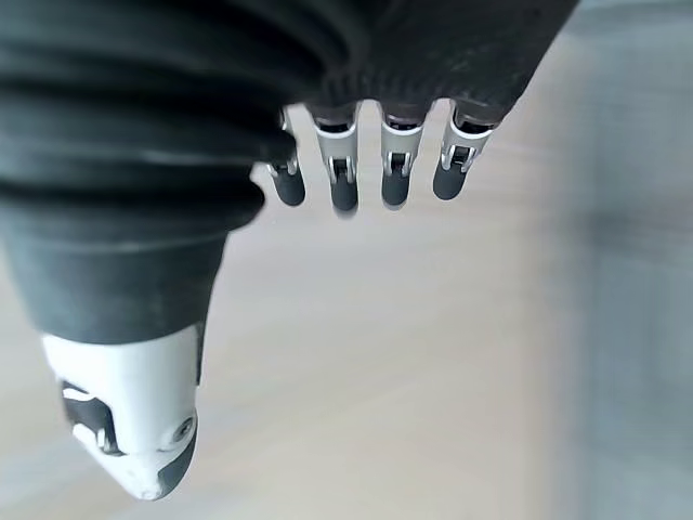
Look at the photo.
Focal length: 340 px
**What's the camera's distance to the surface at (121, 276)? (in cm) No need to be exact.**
It's roughly 5 cm from the lens.

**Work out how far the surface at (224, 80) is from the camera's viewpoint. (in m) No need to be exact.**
Close to 0.05 m.

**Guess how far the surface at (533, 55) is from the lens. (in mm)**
Maybe 69 mm.

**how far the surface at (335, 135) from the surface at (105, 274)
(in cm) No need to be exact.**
11 cm

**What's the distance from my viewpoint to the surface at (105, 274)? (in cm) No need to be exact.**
About 5 cm.

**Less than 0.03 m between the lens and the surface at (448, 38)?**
no

